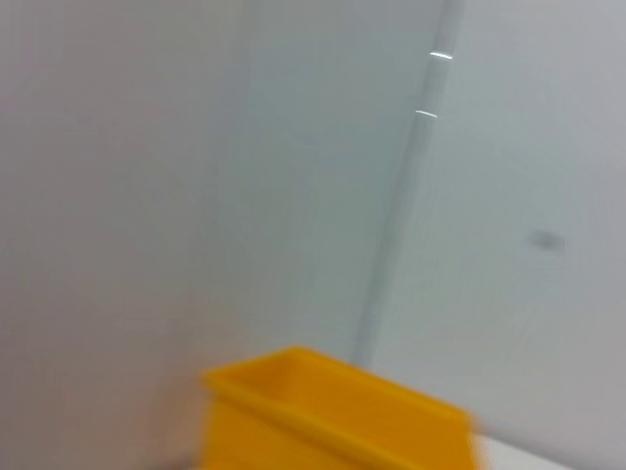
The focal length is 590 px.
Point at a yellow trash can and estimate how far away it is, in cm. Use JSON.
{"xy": [333, 412], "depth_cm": 56.9}
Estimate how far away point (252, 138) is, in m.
0.510
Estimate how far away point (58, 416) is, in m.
0.414
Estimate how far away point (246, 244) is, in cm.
53.8
